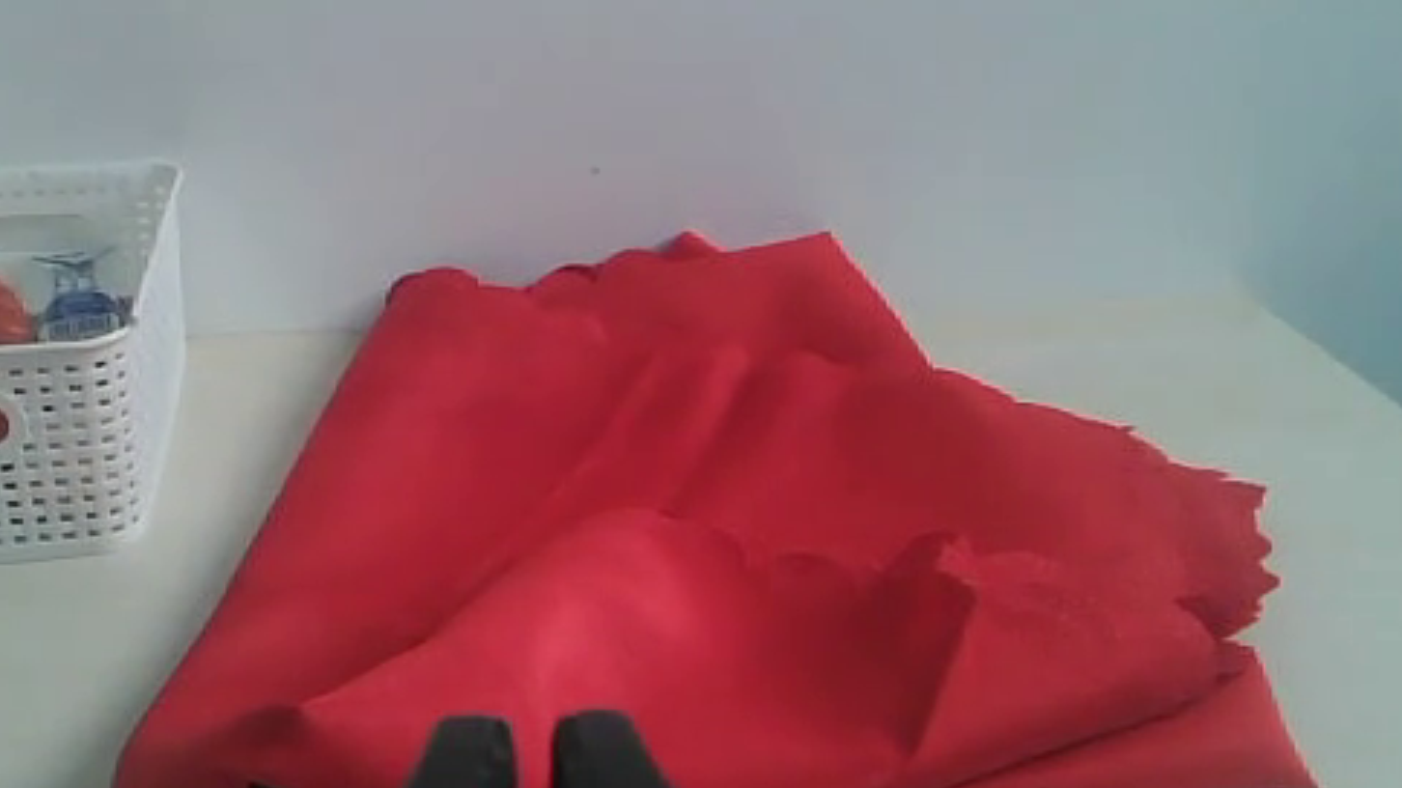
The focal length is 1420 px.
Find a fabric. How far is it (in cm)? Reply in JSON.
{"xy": [902, 609], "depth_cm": 39.0}
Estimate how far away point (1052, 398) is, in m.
0.64
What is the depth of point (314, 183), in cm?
67.8
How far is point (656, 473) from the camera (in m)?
0.56
